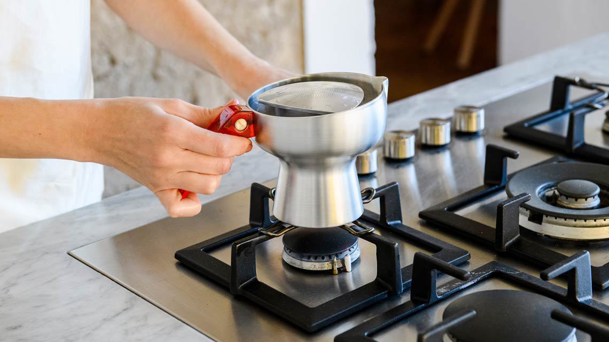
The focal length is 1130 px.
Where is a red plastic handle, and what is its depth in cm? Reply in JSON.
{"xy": [232, 125], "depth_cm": 98.4}
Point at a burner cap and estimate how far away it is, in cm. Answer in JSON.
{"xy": [318, 247], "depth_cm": 103.8}
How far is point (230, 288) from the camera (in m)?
1.010
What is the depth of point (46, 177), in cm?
135.9
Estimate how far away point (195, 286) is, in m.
1.032
